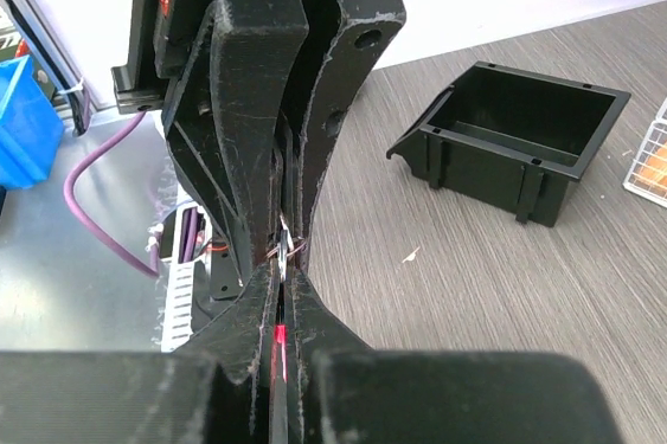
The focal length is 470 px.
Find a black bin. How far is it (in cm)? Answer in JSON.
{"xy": [507, 136], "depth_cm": 49.9}
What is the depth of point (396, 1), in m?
0.12
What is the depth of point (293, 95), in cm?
14.5
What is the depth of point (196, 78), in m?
0.14
